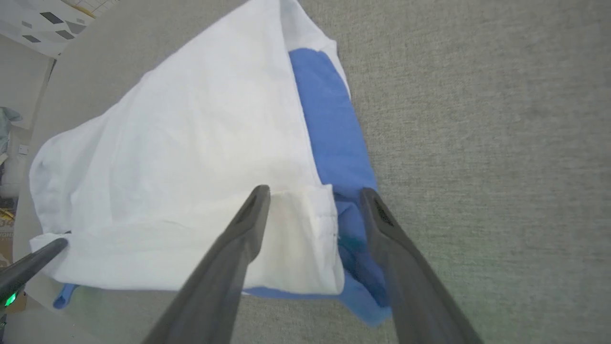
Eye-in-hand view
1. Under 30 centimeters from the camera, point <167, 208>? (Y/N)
Y
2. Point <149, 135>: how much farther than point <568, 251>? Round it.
8 centimeters
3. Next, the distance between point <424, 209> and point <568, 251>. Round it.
5 centimeters
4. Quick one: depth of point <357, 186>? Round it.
11 centimeters
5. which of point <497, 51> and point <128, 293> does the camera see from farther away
Point <128, 293>
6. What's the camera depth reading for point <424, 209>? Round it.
11 centimeters
